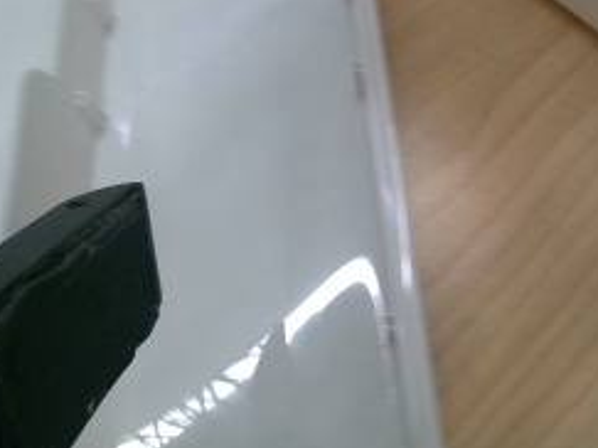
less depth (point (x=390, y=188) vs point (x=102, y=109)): Point (x=390, y=188).
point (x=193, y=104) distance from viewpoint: 172 mm.
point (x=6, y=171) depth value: 175 mm.
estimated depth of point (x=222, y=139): 166 mm.
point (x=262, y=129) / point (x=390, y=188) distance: 43 mm.
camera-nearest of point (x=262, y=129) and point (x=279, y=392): Point (x=279, y=392).
